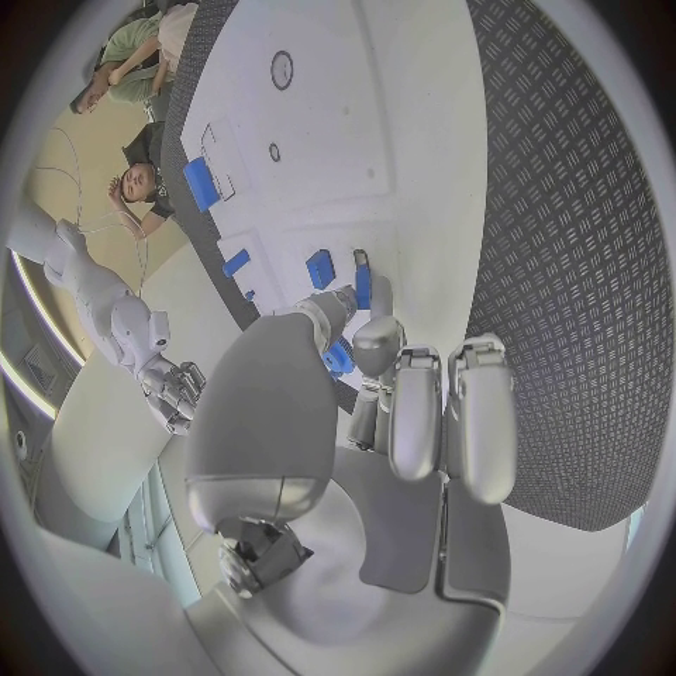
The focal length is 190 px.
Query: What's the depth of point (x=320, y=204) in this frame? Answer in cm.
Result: 12.7 centimetres
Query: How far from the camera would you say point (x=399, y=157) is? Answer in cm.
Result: 8.1 centimetres
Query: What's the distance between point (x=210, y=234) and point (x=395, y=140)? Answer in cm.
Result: 39.6 centimetres
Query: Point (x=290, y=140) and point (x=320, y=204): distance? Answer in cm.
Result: 4.5 centimetres
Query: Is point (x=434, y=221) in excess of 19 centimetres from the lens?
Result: nope
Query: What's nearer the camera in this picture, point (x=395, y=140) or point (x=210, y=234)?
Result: point (x=395, y=140)
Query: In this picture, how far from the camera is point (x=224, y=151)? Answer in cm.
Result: 13.4 centimetres
